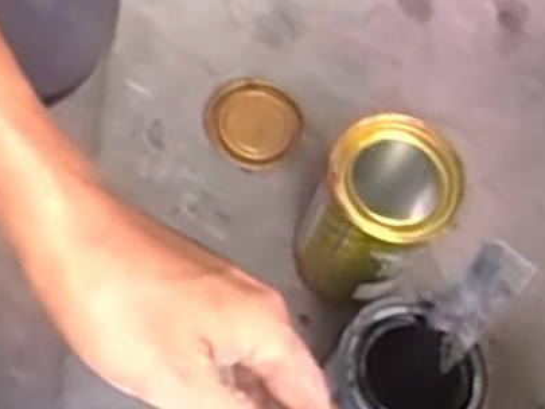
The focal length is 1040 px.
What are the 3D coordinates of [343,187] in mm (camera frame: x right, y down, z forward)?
(37, -9, 561)

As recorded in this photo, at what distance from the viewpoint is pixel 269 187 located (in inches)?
26.53

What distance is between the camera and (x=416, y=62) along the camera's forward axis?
0.75m

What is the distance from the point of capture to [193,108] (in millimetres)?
703

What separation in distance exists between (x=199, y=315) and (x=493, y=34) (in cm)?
46.9

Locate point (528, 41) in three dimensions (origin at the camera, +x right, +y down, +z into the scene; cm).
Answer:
(18.3, -11.9, 77.4)

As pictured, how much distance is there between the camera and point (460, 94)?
749mm

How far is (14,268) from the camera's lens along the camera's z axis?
25.88 inches

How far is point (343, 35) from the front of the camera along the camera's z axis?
0.74 meters

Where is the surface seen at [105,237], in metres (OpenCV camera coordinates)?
(-0.061, 0.012, 0.374)

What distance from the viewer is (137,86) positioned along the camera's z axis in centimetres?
70.3

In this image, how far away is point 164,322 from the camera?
37.3 centimetres

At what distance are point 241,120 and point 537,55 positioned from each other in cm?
22.9

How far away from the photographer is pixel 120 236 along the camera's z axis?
0.38 meters
